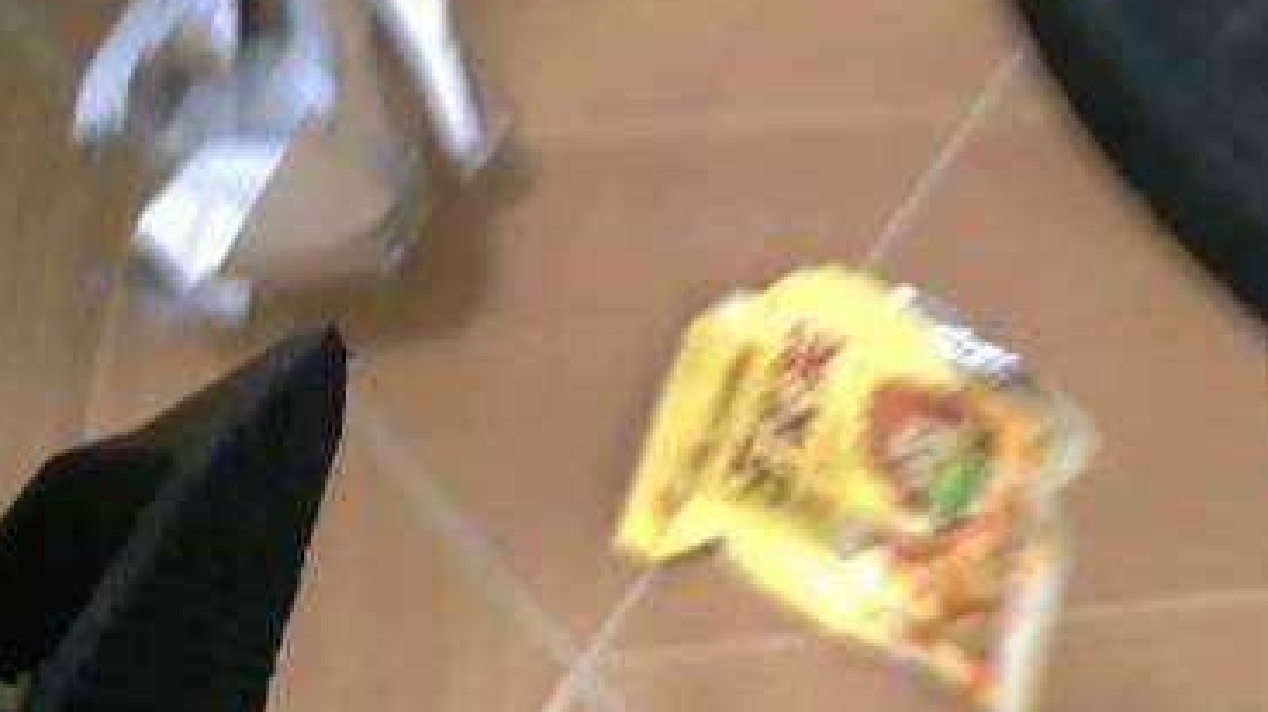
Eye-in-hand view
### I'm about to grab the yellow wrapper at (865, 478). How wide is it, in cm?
It measures about 12.8 cm.

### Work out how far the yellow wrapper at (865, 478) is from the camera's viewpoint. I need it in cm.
34.0 cm.

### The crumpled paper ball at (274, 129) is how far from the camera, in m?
It's roughly 0.303 m from the lens.

